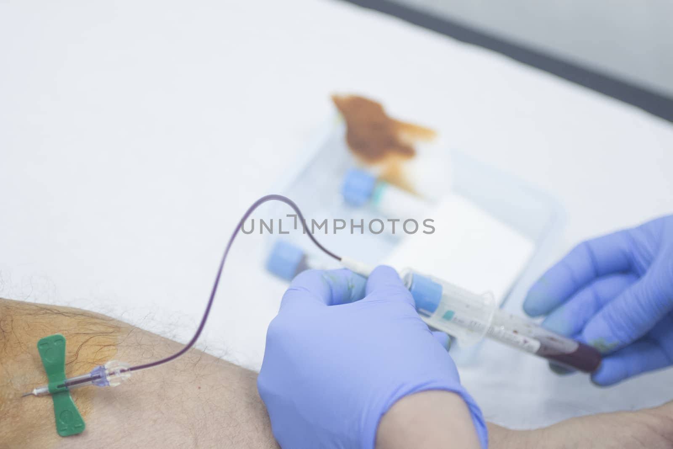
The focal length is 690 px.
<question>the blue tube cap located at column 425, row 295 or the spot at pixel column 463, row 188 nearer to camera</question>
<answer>blue tube cap located at column 425, row 295</answer>
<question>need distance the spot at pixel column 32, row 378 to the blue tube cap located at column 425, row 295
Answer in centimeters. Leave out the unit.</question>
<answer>14.0</answer>
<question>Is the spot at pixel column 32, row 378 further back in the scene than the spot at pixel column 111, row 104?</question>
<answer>no</answer>
